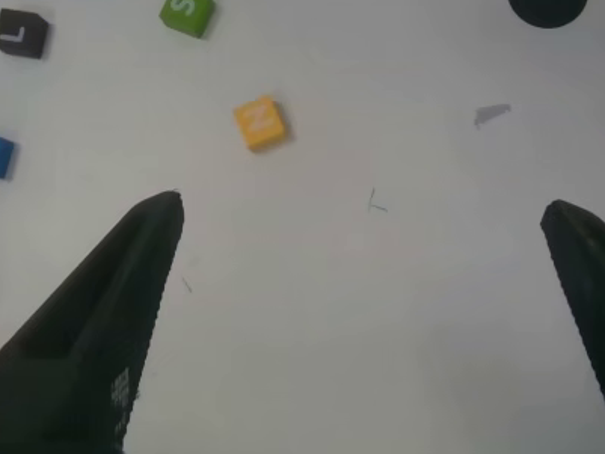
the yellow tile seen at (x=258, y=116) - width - 2.9 centimetres
